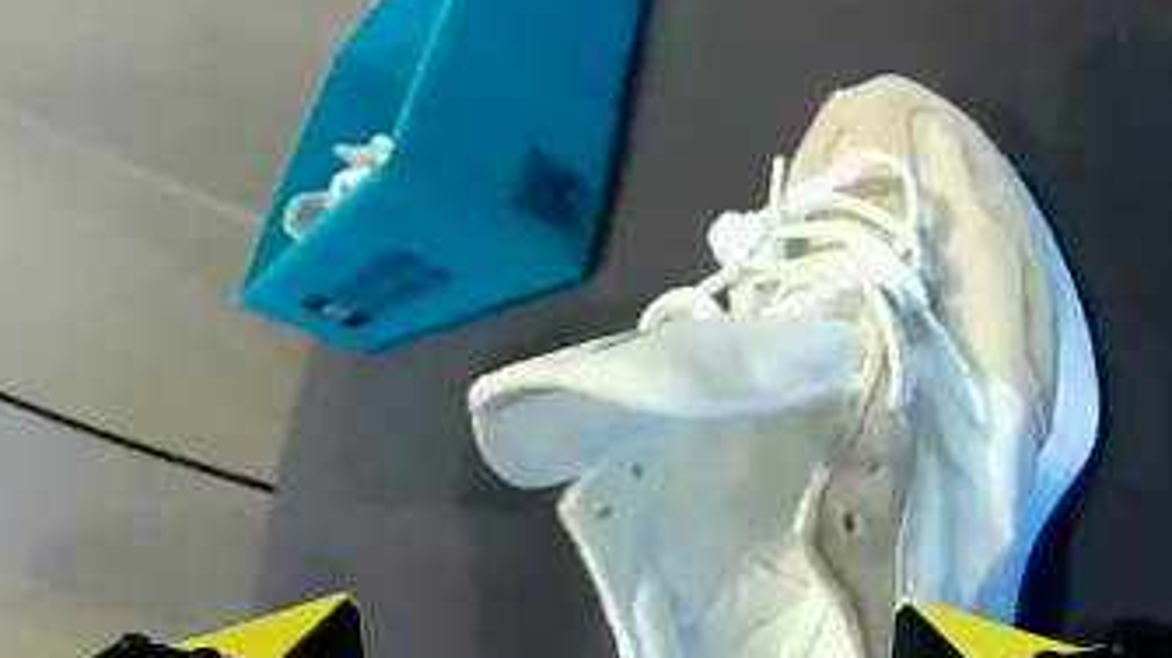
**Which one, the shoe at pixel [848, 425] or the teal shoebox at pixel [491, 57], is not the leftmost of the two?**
the shoe

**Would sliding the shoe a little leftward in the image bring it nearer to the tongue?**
yes

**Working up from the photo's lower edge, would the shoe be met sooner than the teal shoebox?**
yes

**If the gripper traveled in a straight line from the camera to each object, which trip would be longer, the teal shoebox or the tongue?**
the teal shoebox

